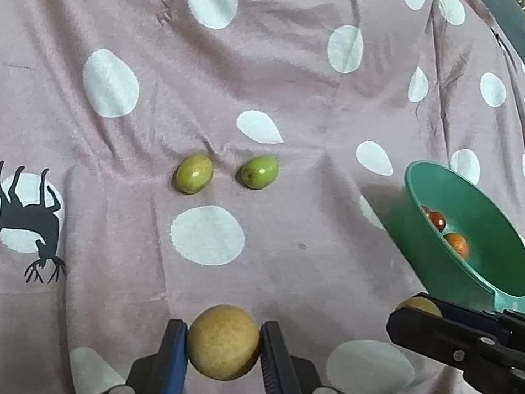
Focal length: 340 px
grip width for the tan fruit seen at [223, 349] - 2.4cm
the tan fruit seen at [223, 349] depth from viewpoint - 10.3cm
